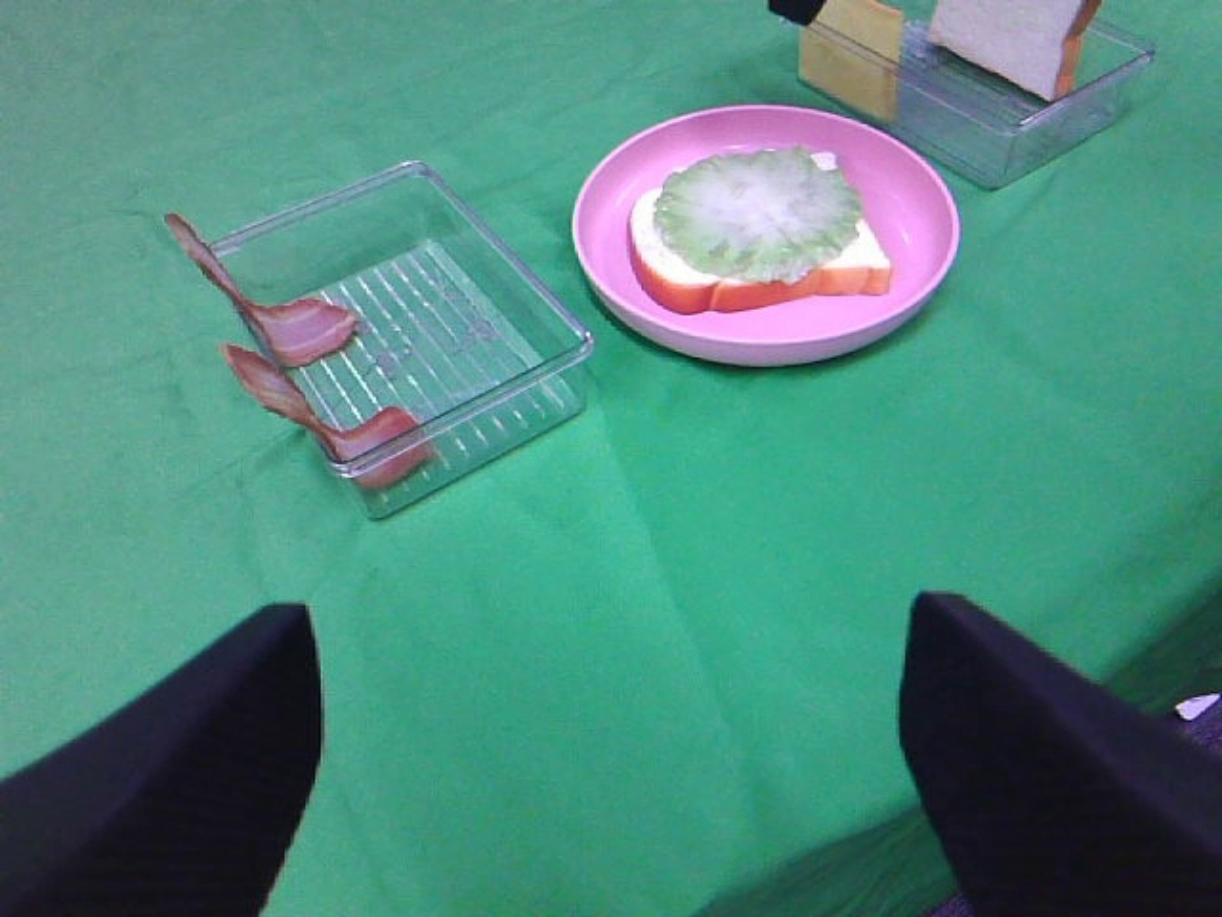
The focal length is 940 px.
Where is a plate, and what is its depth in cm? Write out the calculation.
Position in the image: (909, 205)
Edge pixels: (573, 235), (957, 235)
Span in the image = 957 - 573 = 384 px
Physical span: about 20.7 cm
Depth = focal length * physical span / span in the image = 940 * 20.7 / 384 = 50.7 cm
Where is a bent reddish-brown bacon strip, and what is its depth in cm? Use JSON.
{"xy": [302, 329], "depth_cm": 52.4}
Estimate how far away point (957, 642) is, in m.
0.104
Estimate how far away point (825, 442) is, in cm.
45.7
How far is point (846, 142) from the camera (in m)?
0.573
